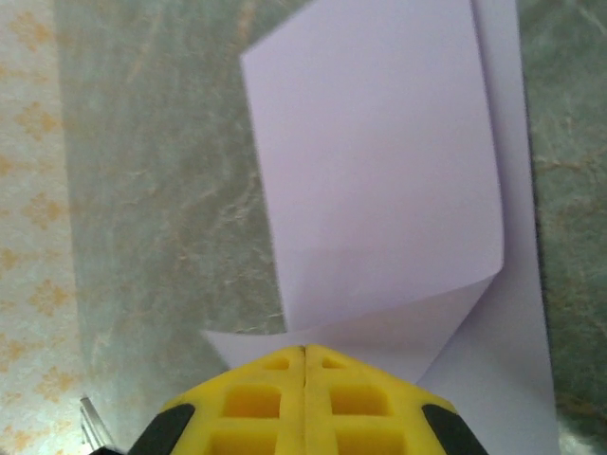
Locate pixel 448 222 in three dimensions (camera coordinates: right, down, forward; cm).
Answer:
(3.9, -0.1, 10.2)

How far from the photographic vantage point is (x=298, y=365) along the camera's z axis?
7.9cm

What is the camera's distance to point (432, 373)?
10.9 cm

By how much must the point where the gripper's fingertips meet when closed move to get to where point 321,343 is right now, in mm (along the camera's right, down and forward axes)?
(5, 11, 51)

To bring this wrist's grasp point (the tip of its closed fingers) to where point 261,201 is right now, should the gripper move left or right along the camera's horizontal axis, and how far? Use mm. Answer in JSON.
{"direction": "left", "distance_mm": 22}

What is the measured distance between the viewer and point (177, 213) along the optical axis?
0.248 meters

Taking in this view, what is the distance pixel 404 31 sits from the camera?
0.356ft

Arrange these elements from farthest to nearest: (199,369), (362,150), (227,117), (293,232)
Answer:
1. (199,369)
2. (227,117)
3. (293,232)
4. (362,150)

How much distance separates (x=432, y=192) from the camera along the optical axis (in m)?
0.105

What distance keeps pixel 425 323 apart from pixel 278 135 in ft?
0.315

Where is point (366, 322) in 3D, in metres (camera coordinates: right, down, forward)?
(0.020, 0.034, 0.127)

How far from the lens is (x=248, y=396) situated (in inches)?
2.83

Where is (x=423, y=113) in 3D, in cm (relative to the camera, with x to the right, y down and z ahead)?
(3.3, -3.2, 10.6)

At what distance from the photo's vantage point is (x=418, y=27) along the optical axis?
4.13 inches

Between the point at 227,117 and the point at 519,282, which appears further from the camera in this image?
the point at 227,117

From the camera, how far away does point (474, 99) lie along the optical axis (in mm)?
94

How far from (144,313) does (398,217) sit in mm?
276

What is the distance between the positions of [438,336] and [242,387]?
6.1 centimetres

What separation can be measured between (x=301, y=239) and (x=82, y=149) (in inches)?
17.54

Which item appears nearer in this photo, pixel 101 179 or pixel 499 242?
pixel 499 242

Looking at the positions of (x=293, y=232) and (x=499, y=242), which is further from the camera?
(x=293, y=232)

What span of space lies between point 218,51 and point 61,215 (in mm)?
542

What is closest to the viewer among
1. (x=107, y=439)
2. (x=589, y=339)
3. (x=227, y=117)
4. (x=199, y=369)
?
(x=589, y=339)

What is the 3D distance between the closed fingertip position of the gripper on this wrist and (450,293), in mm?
43

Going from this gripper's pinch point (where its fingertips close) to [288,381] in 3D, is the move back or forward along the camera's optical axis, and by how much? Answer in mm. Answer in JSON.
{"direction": "back", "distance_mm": 21}

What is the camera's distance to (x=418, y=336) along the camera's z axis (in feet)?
0.365

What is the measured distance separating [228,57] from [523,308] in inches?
6.66
